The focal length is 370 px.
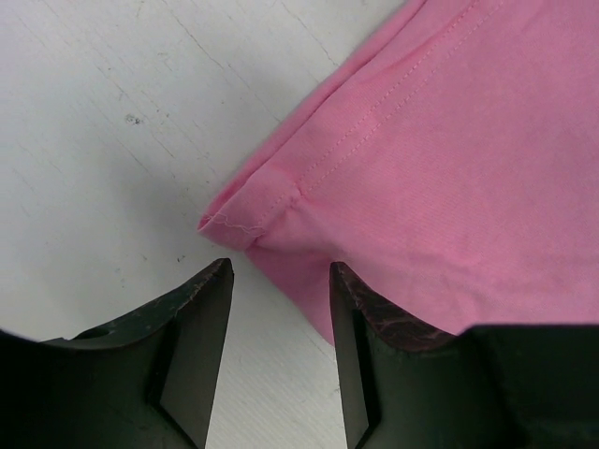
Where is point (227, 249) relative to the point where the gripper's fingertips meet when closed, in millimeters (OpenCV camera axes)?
(-24, -7, 16)

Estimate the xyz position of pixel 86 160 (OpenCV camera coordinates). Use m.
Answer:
(-0.093, -0.030, 0.164)

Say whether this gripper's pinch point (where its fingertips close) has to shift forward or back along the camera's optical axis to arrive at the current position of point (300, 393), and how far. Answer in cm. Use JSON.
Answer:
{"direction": "forward", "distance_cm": 3.0}

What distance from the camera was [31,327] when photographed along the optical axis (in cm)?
18.8

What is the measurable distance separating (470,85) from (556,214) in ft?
0.21

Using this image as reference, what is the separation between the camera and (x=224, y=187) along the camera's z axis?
0.509 feet

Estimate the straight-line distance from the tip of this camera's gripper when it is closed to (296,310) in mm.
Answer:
30

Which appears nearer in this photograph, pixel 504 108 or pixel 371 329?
pixel 371 329

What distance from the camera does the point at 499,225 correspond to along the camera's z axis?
0.494 feet

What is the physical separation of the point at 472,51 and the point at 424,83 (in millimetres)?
20

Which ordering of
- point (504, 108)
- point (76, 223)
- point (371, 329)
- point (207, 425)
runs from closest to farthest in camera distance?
point (371, 329) → point (207, 425) → point (504, 108) → point (76, 223)

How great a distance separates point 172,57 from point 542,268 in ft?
0.58

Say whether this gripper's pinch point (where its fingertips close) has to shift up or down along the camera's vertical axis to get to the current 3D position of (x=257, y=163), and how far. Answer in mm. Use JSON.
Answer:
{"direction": "up", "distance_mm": 44}

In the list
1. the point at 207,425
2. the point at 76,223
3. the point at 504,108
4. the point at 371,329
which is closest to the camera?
the point at 371,329

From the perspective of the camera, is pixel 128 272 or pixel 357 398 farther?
pixel 128 272

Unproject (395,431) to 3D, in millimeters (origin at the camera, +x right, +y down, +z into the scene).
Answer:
(18, 36, 65)

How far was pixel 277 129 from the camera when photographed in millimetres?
152

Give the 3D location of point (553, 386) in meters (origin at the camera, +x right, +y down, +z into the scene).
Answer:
(0.023, 0.014, 0.031)

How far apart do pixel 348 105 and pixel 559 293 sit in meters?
0.12

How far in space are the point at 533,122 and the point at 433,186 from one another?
4.4cm

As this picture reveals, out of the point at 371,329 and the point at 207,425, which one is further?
the point at 207,425

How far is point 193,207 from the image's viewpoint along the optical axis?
0.16m

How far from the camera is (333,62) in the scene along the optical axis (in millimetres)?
143

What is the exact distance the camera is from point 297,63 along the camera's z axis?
0.475 ft

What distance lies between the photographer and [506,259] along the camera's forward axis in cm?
15.3

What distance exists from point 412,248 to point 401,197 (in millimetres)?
22

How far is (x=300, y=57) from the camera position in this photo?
14.4 cm
